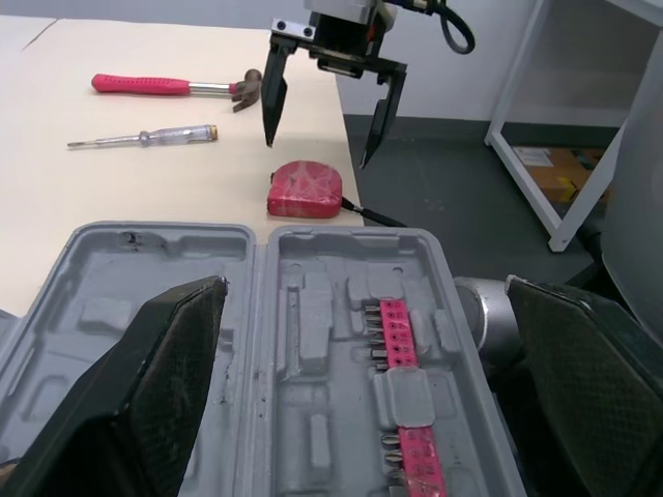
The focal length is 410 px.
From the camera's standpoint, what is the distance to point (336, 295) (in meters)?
0.26

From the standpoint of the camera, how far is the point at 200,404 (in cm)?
8.1

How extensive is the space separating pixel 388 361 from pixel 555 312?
152 millimetres

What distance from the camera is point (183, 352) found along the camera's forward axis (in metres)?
0.07

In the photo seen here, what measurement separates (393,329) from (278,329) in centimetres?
6.7

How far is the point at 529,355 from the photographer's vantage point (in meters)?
0.09

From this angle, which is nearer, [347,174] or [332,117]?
[347,174]

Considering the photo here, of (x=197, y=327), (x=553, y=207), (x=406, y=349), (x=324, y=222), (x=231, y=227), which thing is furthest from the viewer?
(x=553, y=207)

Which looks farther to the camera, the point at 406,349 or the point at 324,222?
the point at 324,222

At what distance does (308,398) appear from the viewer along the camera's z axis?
0.695 ft

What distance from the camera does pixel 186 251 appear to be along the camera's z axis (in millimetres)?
279

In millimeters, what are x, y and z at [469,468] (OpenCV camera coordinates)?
(67, 107, 198)

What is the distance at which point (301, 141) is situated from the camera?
40.2cm

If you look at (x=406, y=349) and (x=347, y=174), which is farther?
(x=347, y=174)

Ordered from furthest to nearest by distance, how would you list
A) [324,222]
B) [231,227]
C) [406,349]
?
[324,222] → [231,227] → [406,349]

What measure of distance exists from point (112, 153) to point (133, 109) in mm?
86

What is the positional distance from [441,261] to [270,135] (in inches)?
6.24

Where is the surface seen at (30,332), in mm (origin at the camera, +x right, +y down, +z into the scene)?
(-165, 44, 218)

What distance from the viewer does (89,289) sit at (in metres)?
0.25

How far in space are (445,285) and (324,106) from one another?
0.28 m

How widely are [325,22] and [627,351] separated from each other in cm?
26.5

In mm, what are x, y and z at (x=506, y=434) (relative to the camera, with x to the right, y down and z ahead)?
(86, 91, 200)

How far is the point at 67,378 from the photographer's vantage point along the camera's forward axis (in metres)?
0.21
